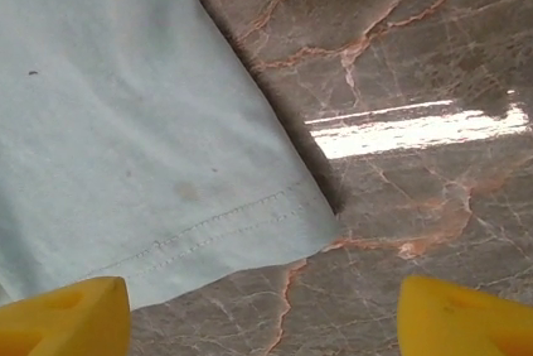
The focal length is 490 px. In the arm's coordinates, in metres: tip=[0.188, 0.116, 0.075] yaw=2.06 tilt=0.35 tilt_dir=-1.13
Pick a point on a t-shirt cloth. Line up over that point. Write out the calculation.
T-shirt cloth: pixel (63, 126)
Going straight down, the gripper lands at: (334, 146)
Gap right in the picture ≈ -0.098 m
Gap up in the picture ≈ -0.007 m (measured parallel to the ground, though from here the point appears above the landing spot)
Picture right, in the arm's axes = (cos(yaw), sin(yaw)) = (cos(2.06), sin(2.06)) = (-0.470, 0.883)
Picture up, in the arm's axes = (-sin(yaw), cos(yaw)) = (-0.883, -0.470)
Move = gap right × picture right + gap up × picture up = -0.098 × (-0.470, 0.883) + (-0.007) × (-0.883, -0.470) = (0.052, -0.083) m
Goal = tip + move = (0.188, 0.116) + (0.052, -0.083) = (0.240, 0.033) m
Distance to move = √(0.052² + (-0.083)²) = 0.098 m
Lined up before the move (within 0.02 m)? 0.098 ≥ 0.02, so no
